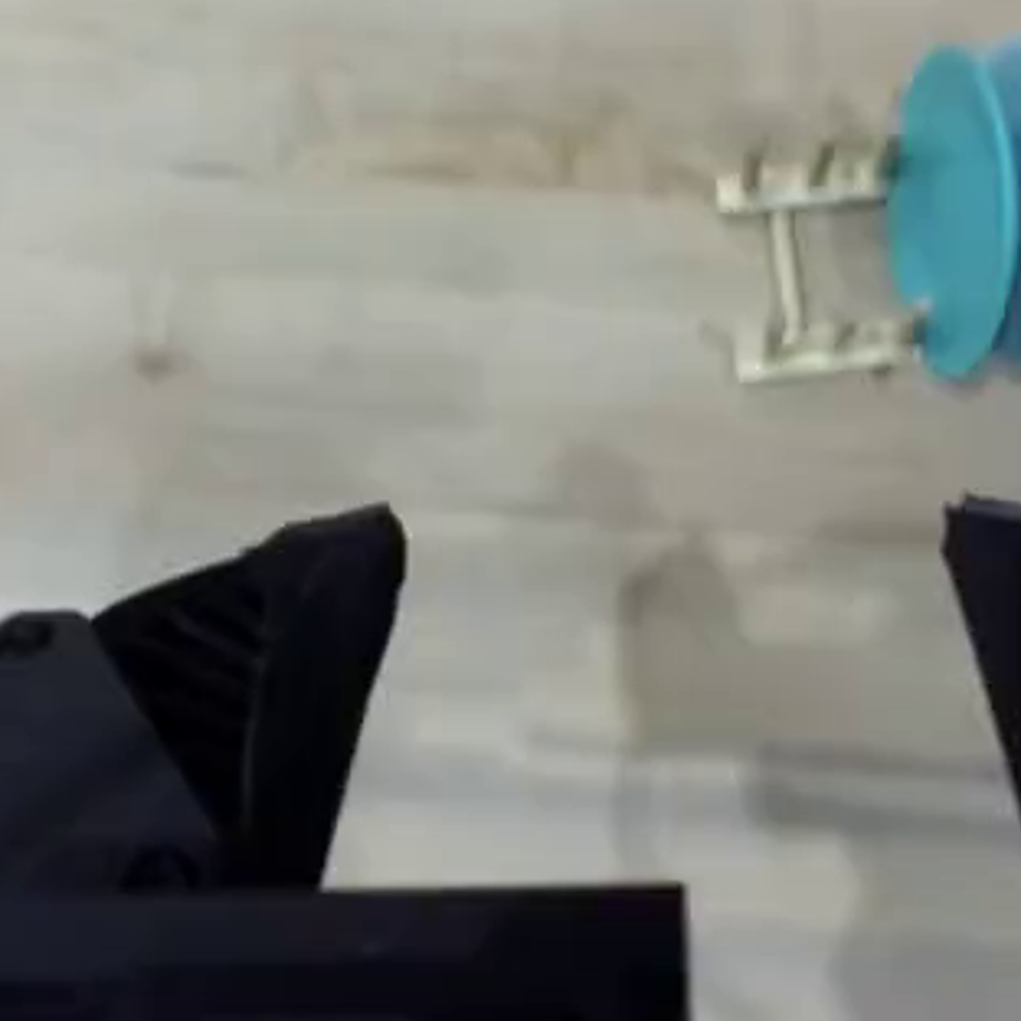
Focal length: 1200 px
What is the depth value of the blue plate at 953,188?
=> About 40.2 centimetres.
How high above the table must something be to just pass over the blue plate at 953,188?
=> About 11.2 centimetres.
